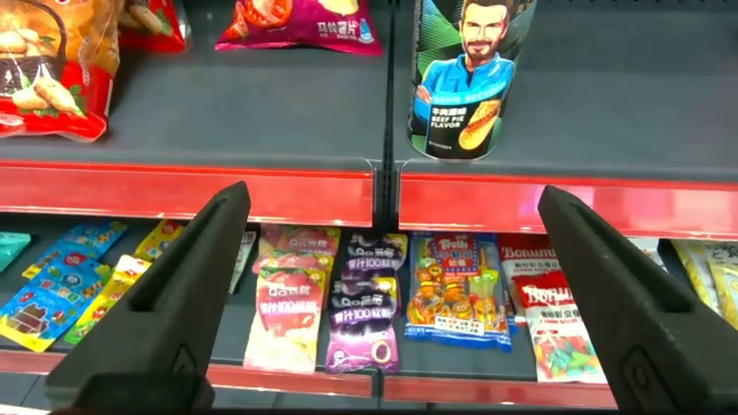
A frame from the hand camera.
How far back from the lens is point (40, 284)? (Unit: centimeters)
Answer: approximately 69.8 cm
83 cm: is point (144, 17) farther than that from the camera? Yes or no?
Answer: no
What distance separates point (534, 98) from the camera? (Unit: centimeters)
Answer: approximately 31.3 cm
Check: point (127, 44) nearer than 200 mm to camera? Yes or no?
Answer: no
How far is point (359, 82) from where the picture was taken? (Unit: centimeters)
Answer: approximately 33.5 cm
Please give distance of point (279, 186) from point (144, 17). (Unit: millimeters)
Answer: approximately 262 mm
